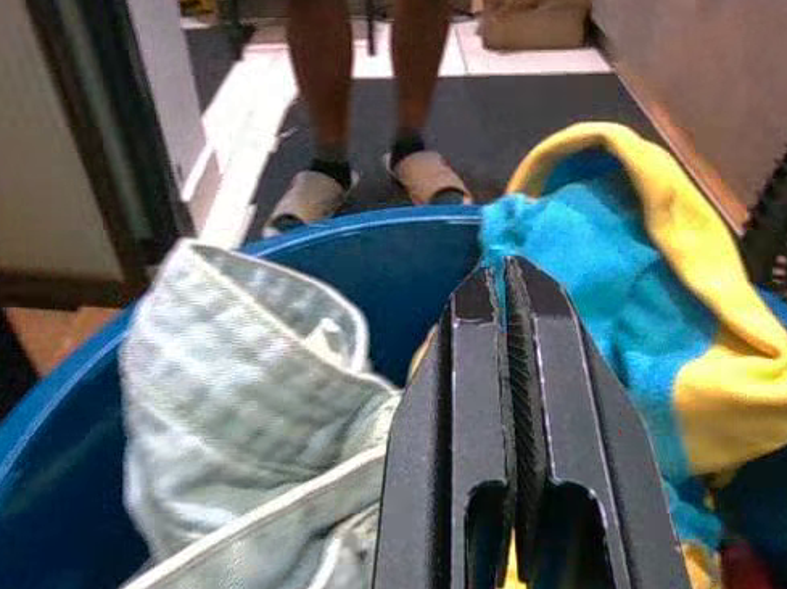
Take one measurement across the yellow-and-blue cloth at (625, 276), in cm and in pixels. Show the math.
Physical span ≈ 15.1 cm
Edge pixels: (540, 143), (745, 461)
Apparent span = √((745 − 540)² + (461 − 143)²) = 378 px
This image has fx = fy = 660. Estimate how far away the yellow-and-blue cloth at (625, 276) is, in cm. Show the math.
Distance from the camera = focal length × physical span / apparent span = 660 × 15.1 / 378 = 26.4 cm
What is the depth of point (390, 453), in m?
0.075
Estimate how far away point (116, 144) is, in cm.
103.1
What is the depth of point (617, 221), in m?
0.286
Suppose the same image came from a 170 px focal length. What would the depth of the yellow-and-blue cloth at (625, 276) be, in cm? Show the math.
Distance from the camera = focal length × physical span / apparent span = 170 × 15.1 / 378 = 6.8 cm
